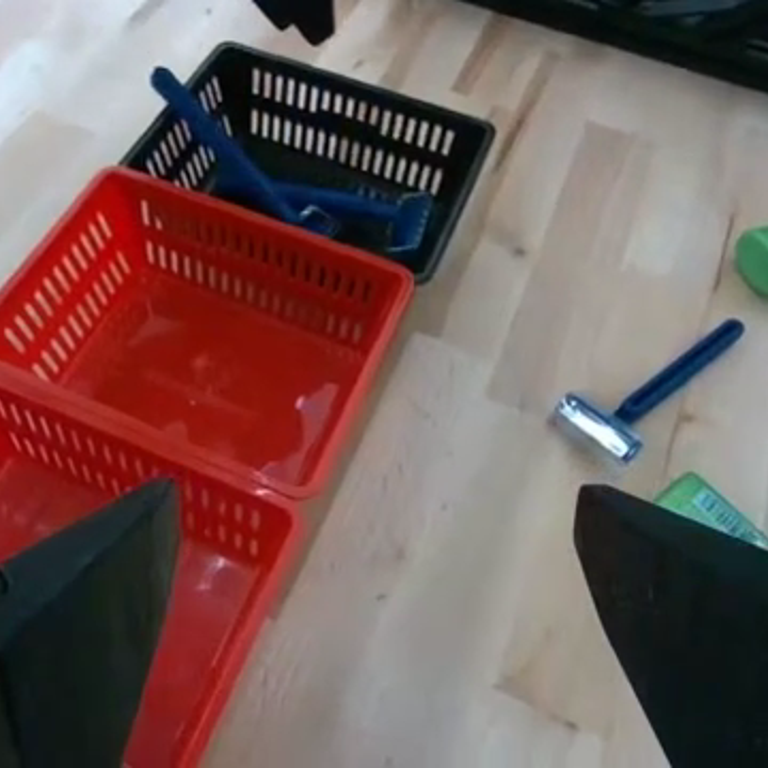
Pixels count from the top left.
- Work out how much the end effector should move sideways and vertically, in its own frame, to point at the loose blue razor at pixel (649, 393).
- Move the gripper 5.7 in right and 2.2 in down.
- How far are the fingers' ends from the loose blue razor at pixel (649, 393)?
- 10.2 in away.
